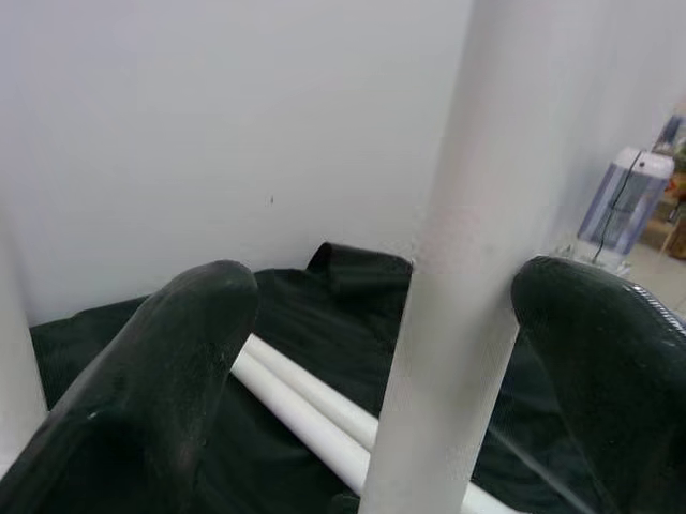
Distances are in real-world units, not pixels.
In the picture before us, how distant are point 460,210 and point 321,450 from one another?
380mm

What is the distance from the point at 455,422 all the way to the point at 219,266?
6.9cm

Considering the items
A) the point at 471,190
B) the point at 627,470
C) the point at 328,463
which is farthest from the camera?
the point at 328,463

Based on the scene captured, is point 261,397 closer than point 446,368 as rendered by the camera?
No

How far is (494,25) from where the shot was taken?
0.282 ft

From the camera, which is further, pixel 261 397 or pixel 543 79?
pixel 261 397

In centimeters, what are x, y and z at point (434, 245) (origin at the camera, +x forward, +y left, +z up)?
(10.1, -2.0, 0.2)

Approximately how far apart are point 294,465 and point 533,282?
1.278 feet

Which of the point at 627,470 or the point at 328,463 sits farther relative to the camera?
the point at 328,463

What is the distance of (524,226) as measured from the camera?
9.6 cm

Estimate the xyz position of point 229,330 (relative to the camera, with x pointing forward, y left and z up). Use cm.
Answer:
(8.3, 2.2, -1.5)

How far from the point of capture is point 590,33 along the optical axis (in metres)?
0.08

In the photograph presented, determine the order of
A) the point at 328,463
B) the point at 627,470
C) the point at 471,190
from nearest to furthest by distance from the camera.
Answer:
1. the point at 627,470
2. the point at 471,190
3. the point at 328,463

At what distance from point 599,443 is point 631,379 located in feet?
0.05

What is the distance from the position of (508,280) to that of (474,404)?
3.4 cm

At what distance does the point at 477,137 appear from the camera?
0.09 m

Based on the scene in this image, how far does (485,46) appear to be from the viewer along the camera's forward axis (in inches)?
3.46

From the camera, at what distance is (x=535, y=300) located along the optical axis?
8.8cm

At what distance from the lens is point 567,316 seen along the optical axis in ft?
0.26

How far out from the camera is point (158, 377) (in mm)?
61

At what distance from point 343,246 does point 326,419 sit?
0.37 m

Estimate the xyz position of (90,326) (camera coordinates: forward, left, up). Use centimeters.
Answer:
(48.8, 29.0, -8.2)

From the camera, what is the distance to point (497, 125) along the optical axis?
3.54 inches
